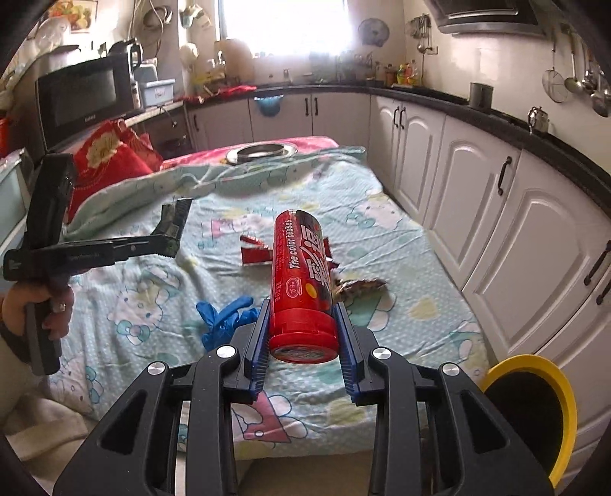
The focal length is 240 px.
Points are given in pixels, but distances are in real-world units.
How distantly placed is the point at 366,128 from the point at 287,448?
5.715 ft

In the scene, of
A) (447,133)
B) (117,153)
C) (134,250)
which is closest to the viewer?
(134,250)

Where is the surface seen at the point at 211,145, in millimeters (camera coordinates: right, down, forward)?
(-650, -739, 1450)

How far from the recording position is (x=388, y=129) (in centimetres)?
121.0

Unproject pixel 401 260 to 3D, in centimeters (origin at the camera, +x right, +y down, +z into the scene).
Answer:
(12.3, 1.3, 27.9)

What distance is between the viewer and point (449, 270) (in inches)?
33.64

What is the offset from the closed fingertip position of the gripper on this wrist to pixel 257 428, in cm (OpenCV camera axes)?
(-3.8, 10.6, 1.5)

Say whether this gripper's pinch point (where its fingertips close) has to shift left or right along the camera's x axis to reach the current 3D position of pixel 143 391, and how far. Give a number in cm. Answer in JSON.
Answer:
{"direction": "left", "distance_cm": 5.3}

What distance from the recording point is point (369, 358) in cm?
7.7

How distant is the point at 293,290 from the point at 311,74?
205.8 centimetres

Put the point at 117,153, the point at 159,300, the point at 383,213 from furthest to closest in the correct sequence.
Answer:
the point at 117,153
the point at 383,213
the point at 159,300

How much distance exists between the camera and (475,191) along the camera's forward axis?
0.632m

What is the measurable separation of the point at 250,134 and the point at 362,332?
161.7 cm

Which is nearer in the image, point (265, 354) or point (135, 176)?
point (265, 354)

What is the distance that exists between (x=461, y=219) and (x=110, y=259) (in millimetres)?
973

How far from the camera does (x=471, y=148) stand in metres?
0.599

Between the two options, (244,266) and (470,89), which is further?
(470,89)

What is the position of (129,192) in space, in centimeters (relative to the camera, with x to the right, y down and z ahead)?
(-38.5, -12.8, 40.2)

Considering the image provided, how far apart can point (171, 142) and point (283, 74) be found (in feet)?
3.645

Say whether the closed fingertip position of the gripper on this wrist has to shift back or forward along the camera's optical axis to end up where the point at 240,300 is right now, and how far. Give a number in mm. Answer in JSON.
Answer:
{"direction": "forward", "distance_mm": 87}

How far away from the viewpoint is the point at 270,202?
1.314ft

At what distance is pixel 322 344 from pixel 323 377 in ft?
0.377

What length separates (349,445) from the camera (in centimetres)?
13.9

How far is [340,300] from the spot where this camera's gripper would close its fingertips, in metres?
0.114

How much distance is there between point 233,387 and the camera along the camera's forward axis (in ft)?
0.211

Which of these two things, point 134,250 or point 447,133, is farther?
point 447,133

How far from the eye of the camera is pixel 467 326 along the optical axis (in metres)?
0.203
